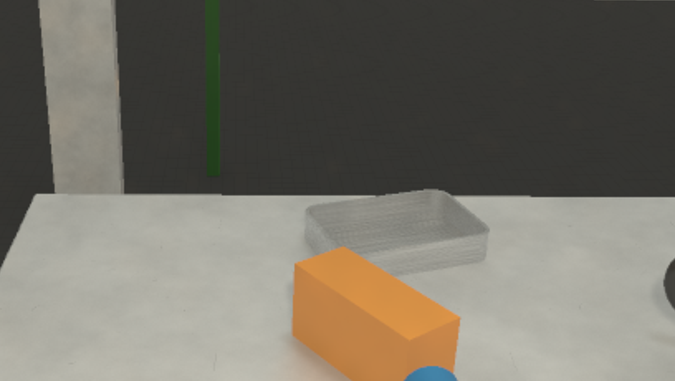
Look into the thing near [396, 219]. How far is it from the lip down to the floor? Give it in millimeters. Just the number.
19
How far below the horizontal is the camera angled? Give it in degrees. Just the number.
25
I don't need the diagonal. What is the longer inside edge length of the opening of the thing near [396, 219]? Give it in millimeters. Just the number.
114
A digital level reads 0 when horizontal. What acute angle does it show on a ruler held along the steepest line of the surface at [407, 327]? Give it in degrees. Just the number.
1
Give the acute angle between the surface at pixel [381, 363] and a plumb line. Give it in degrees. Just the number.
0
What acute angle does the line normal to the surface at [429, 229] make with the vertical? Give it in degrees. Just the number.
0
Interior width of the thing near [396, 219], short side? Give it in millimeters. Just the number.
76
